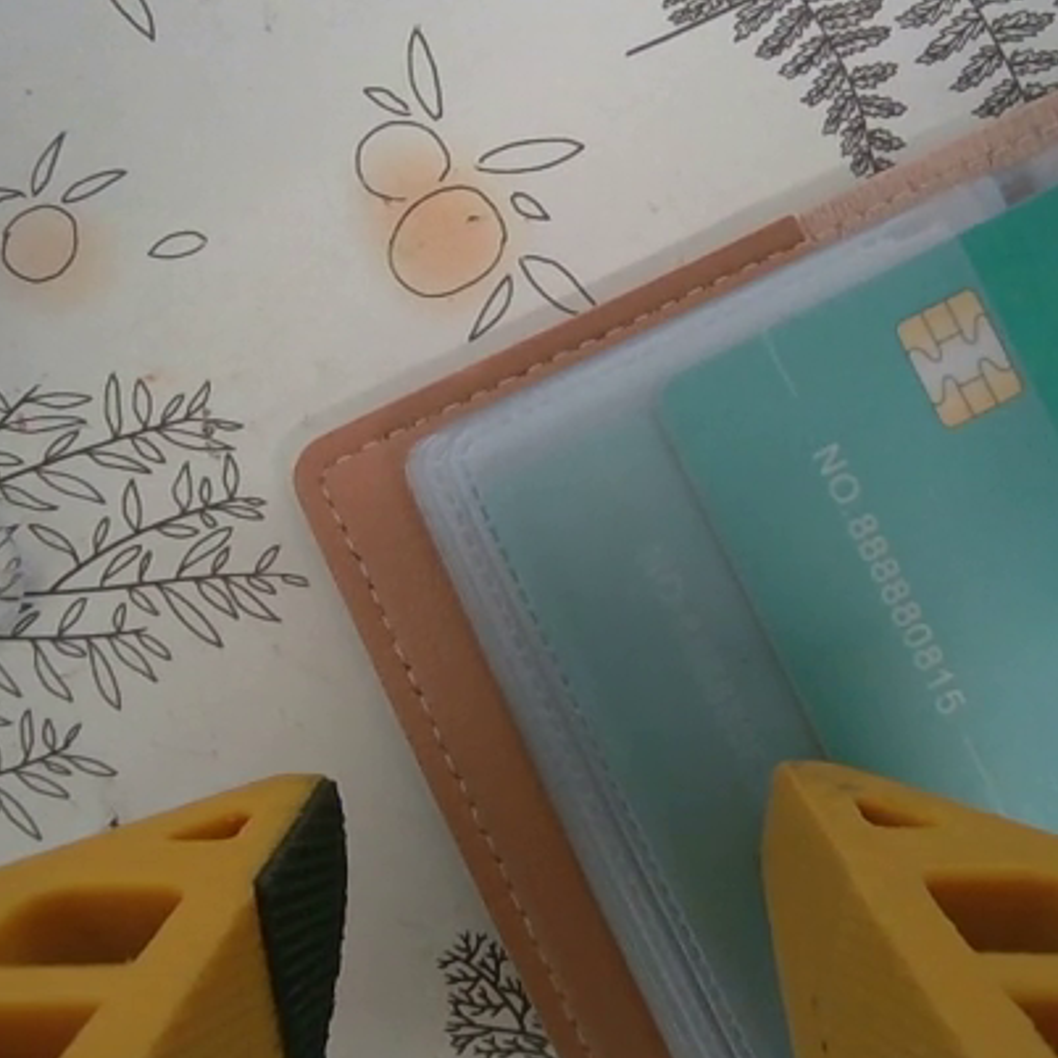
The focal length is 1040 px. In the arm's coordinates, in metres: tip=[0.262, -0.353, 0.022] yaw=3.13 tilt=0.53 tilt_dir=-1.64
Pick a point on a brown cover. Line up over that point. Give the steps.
Brown cover: at (351, 475)
Spot straight below the gripper: (550, 799)
Gap right in the image ≈ -0.020 m
Gap up in the image ≈ 0.033 m
Image right, in the arm's axes = (cos(yaw), sin(yaw)) = (cos(3.13), sin(3.13)) = (-1.000, 0.012)
Image up, in the arm's axes = (-sin(yaw), cos(yaw)) = (-0.012, -1.000)
Move = gap right × image right + gap up × image up = -0.020 × (-1.000, 0.012) + 0.033 × (-0.012, -1.000) = (0.020, -0.033) m
Goal = tip + move = (0.262, -0.353) + (0.020, -0.033) = (0.282, -0.386) m
Length of the move = √(0.020² + (-0.033)²) = 0.039 m
Already lined up (within 0.02 m)? 0.039 ≥ 0.02, so no
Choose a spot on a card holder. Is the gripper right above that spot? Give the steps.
Card holder: at (598, 775)
Spot straight below the gripper: (550, 799)
Gap right in the image ≈ 0.005 m
Gap up in the image ≈ 0.003 m
Image right, in the arm's axes = (cos(yaw), sin(yaw)) = (cos(3.13), sin(3.13)) = (-1.000, 0.012)
Image up, in the arm's axes = (-sin(yaw), cos(yaw)) = (-0.012, -1.000)
Move = gap right × image right + gap up × image up = 0.005 × (-1.000, 0.012) + 0.003 × (-0.012, -1.000) = (-0.005, -0.003) m
Goal = tip + move = (0.262, -0.353) + (-0.005, -0.003) = (0.257, -0.356) m
Length of the move = √((-0.005)² + (-0.003)²) = 0.006 m
Lined up (within 0.02 m)? 0.006 < 0.02, so yes
